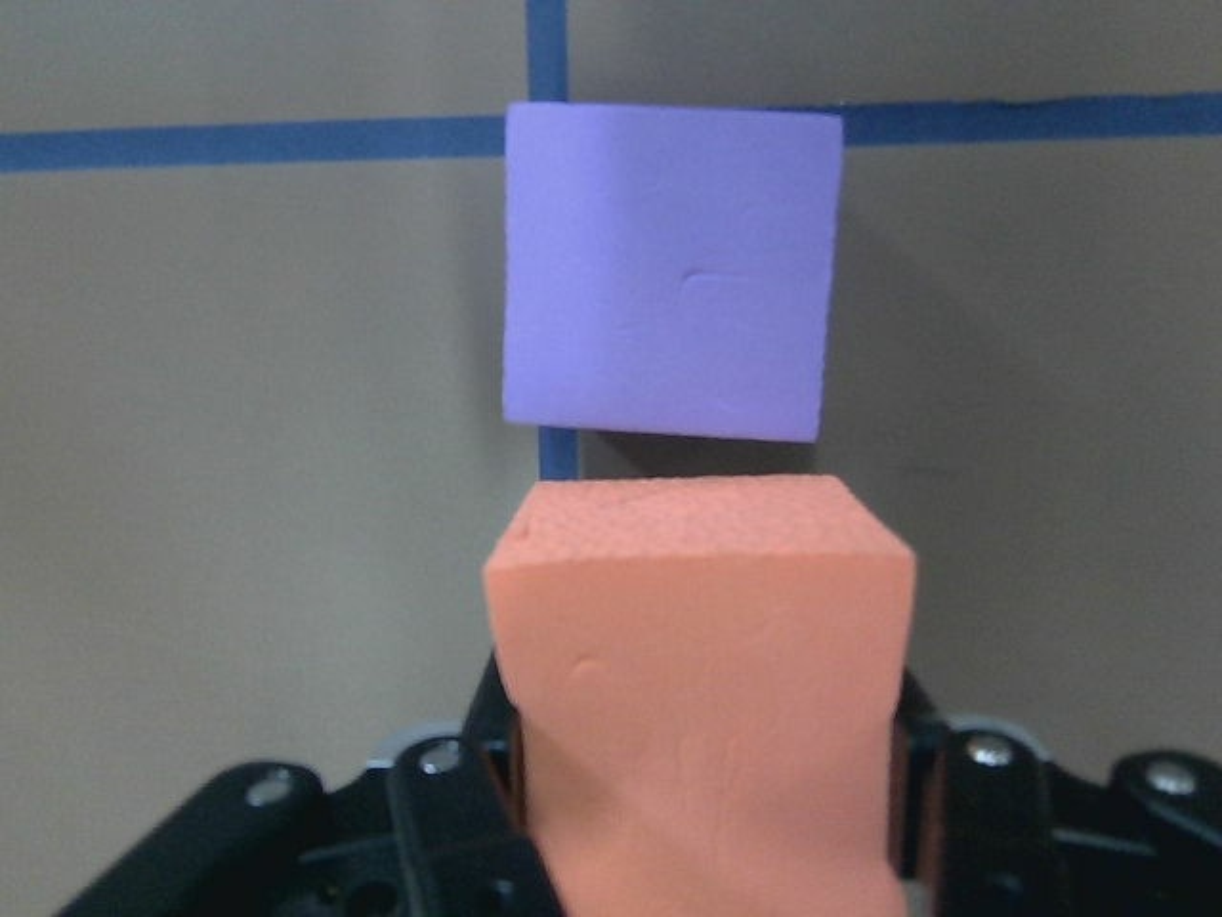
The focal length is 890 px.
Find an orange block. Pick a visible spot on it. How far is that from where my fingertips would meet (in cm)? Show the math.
Where the fingertips would meet: pixel (691, 672), depth ≈ 15.9 cm
Orange block: pixel (701, 631), depth ≈ 12.0 cm
Forward = object depth − fingertip depth = 12.0 − 15.9 = -3.9 cm
Right of the fingertips ≈ -0.1 cm
Down from the fingertips ≈ -1.5 cm
Straight-line distance = √(forward² + right² + down²) = √((-3.9)² + (-0.1)² + (-1.5)²) = 4.2 cm
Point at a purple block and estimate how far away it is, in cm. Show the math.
Location: (673, 230)
Opposite edges: (660, 432), (676, 110)
Apparent span = √((676 − 660)² + (432 − 110)²) = 322 px
True span ≈ 5.6 cm
Depth = focal length × true span / apparent span = 890 × 5.6 / 322 = 15.5 cm
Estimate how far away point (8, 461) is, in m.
0.245
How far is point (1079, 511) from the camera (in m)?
0.226
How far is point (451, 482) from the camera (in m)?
0.237
